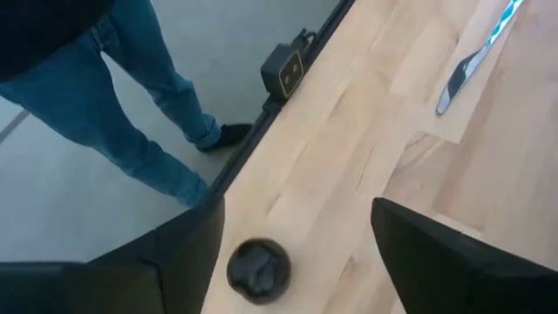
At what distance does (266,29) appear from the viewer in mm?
1575

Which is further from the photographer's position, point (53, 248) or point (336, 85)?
point (53, 248)

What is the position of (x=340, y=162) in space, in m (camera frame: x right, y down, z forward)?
(0.070, 0.004, 0.310)

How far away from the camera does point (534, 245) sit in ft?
0.802

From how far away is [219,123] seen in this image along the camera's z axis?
1359 millimetres

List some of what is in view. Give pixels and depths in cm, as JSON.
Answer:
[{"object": "small blackish round fruit", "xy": [257, 265], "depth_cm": 23.8}]

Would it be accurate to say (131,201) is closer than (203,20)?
Yes

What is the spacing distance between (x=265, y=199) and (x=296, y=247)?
2.40 inches

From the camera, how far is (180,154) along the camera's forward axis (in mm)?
1336

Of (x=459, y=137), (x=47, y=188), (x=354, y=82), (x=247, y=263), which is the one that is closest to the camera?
(x=247, y=263)

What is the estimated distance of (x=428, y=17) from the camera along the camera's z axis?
0.370m

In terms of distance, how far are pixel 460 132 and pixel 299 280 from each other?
228 mm

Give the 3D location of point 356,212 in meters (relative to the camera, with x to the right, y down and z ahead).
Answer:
(0.080, 0.054, 0.285)

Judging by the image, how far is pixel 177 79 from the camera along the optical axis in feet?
3.049

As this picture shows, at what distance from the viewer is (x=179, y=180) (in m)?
1.023

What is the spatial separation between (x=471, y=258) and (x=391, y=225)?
0.029 meters

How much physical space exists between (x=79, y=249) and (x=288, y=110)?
132.3 cm

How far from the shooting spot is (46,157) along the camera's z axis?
1.486m
